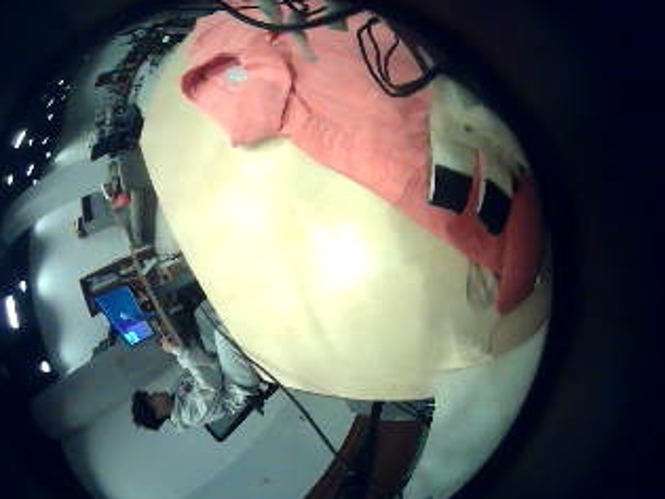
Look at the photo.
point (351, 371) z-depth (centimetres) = 16.4
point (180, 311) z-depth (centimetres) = 106.5
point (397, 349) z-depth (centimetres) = 13.8
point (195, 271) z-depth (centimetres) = 22.9
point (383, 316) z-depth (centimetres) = 13.5
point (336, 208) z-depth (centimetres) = 12.4
